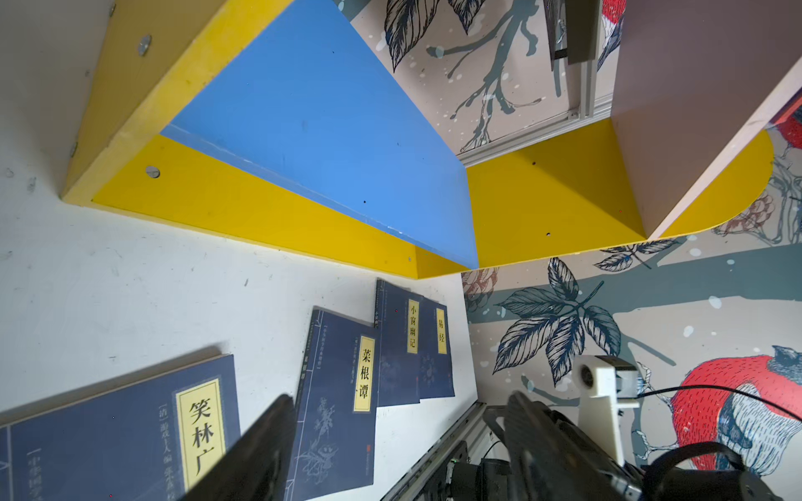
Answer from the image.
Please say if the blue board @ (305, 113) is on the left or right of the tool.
left
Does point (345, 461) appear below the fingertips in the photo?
yes
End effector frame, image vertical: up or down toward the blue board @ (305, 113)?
up
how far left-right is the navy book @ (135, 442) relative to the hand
18.4 centimetres to the left
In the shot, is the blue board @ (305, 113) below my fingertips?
no
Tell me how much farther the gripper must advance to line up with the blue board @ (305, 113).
17.1 centimetres
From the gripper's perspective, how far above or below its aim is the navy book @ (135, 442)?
11.7 centimetres down
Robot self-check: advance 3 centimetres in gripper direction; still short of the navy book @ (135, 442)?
yes
